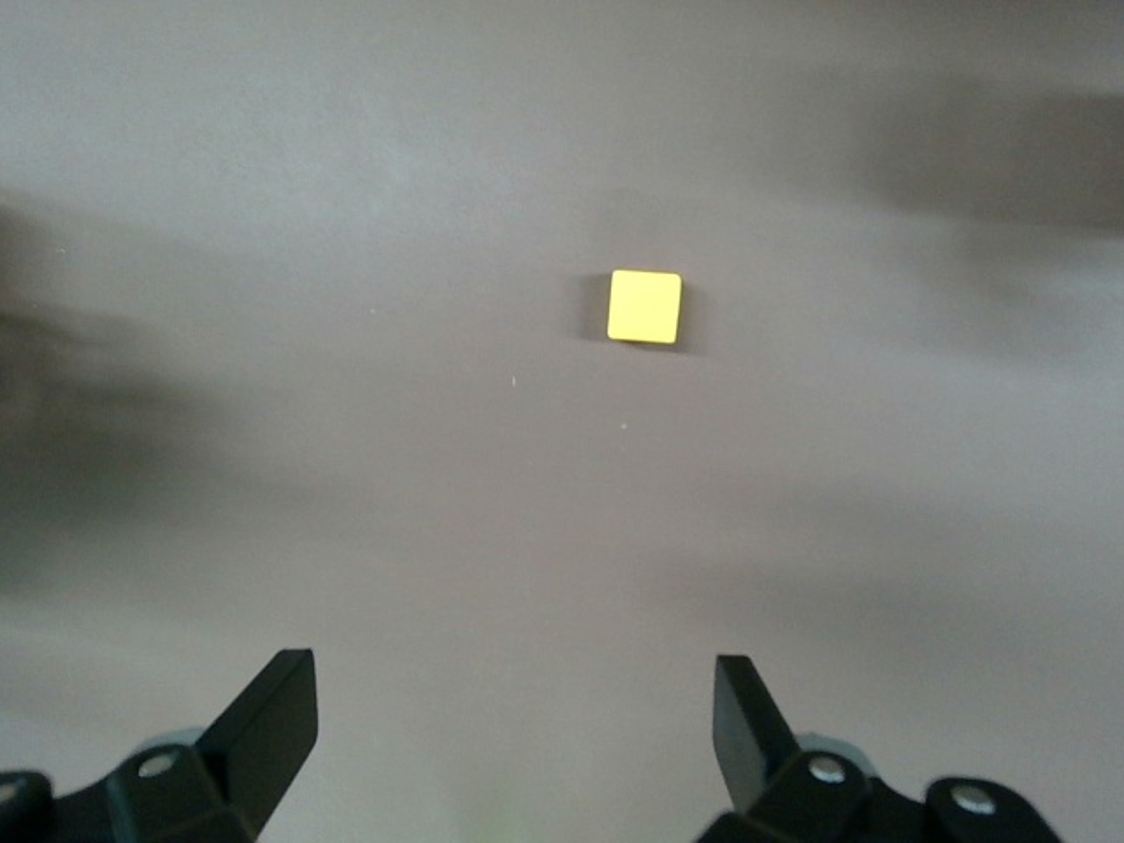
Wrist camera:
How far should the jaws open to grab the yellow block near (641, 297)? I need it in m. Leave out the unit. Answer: 0.051
